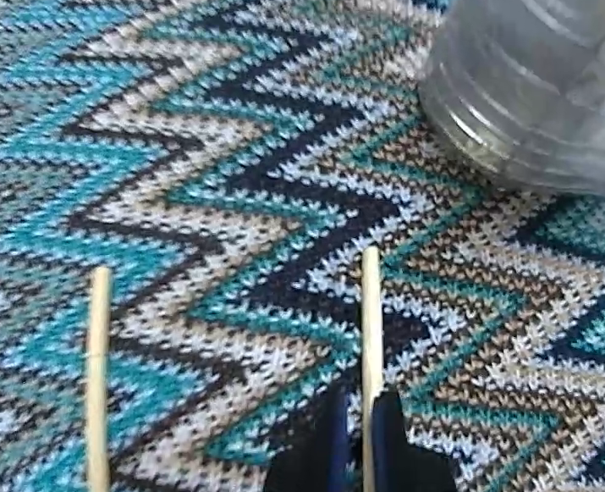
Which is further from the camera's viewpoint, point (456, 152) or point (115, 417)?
point (456, 152)

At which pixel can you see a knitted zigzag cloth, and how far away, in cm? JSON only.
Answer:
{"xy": [132, 140], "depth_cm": 17.7}

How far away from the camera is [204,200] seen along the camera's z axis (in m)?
0.168

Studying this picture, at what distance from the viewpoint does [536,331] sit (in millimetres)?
158

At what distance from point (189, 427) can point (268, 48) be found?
0.470 feet

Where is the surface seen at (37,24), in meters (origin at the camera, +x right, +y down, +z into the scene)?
(-0.122, -0.100, 0.199)

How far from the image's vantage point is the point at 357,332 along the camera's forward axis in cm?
15.4

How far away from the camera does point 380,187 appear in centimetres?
17.5

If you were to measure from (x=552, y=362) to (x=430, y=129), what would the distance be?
0.096 metres

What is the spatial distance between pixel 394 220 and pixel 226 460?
93 millimetres

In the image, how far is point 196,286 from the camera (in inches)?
6.17

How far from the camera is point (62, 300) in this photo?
15.1 cm

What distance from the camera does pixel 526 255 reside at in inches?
6.67

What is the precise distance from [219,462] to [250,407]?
1.8cm

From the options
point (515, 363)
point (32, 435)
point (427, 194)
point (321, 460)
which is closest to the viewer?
point (321, 460)

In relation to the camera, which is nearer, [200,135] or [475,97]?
[475,97]

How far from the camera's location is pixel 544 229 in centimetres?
17.5

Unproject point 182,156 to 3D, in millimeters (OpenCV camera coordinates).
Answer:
(-42, -31, 175)
